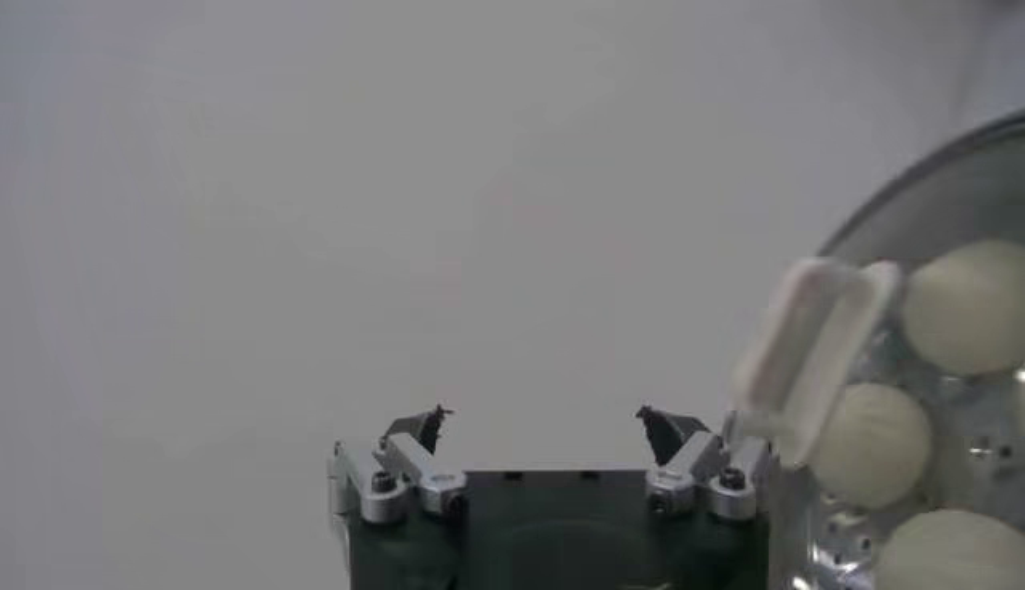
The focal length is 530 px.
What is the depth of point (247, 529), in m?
0.543
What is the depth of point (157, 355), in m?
0.553
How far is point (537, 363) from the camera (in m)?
0.609
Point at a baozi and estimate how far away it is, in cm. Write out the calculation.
Position in the image: (872, 441)
Endpoints: (848, 502), (903, 392)
Size in pixels = √((903 - 848)² + (502 - 392)²) = 123 px
True size ≈ 7.5 cm
Distance = focal length · true size / size in pixels = 530 · 7.5 / 123 = 32.3 cm
